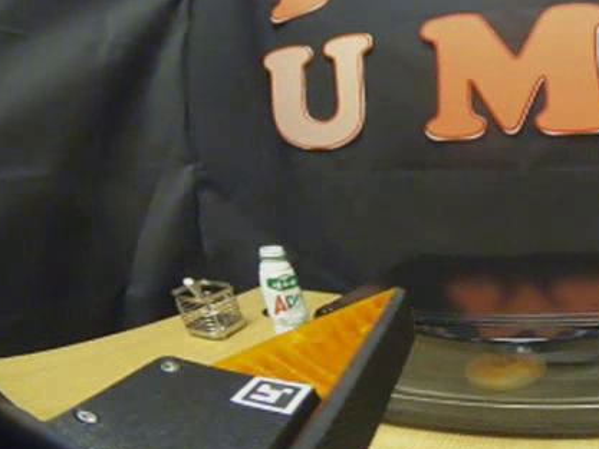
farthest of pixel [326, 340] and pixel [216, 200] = Pixel [216, 200]
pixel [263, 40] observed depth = 95 centimeters
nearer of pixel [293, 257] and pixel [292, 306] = Pixel [292, 306]
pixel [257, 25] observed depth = 93 centimeters
